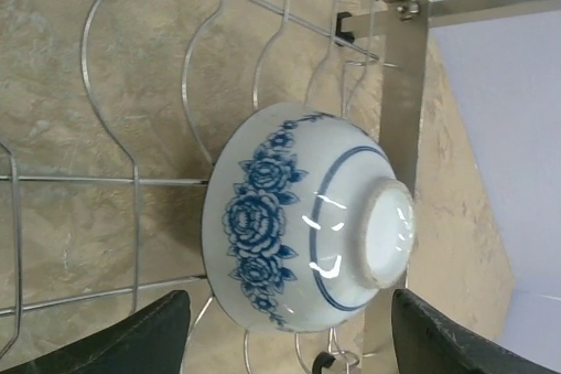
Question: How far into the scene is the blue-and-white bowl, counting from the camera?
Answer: Roughly 16.5cm.

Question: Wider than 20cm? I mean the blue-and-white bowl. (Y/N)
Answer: N.

